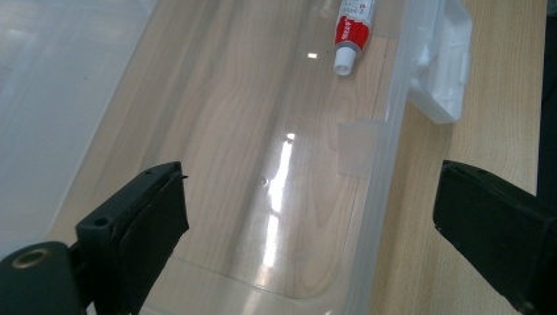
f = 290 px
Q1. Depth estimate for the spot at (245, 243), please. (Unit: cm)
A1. 21.0 cm or so.

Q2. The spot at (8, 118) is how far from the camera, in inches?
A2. The camera is 11.2 in from the spot at (8, 118).

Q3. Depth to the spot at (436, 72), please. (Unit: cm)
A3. The depth is 15.9 cm.

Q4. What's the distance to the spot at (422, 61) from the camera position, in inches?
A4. I'd estimate 5.9 in.

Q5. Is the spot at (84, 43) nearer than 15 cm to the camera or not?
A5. no

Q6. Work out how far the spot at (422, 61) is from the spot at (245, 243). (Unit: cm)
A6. Just about 16.4 cm.

